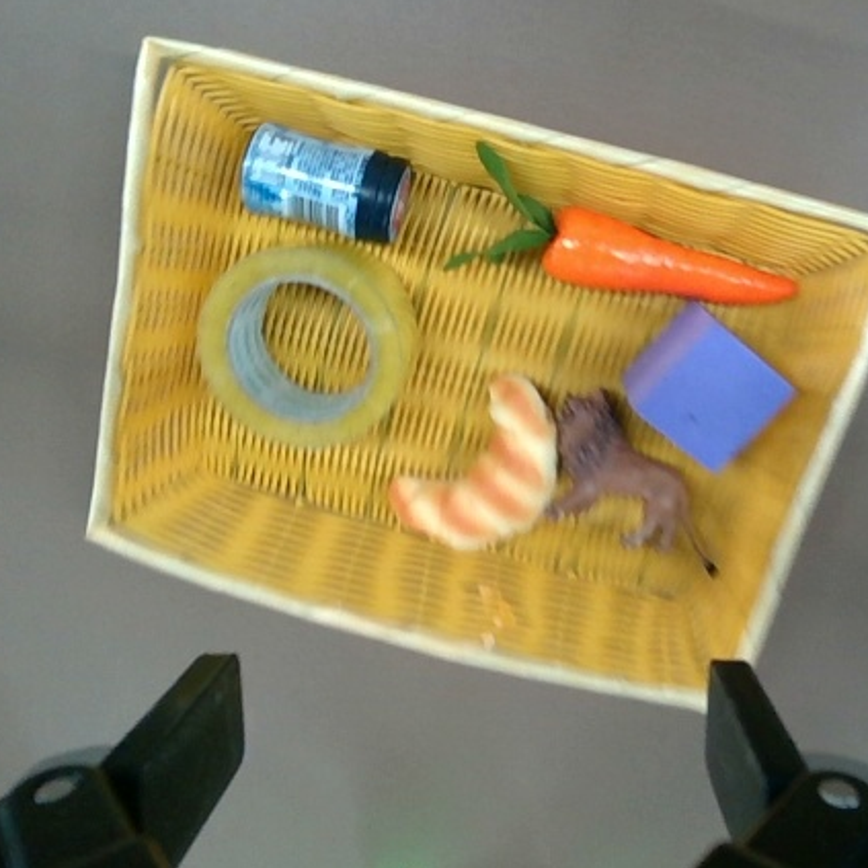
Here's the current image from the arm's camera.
### Which direction, left or right, would a camera pan that heads toward the yellow basket @ column 286, row 528?
left

### When packing items in order from the camera's right side to its left side, would the gripper be packed before the tape?
yes

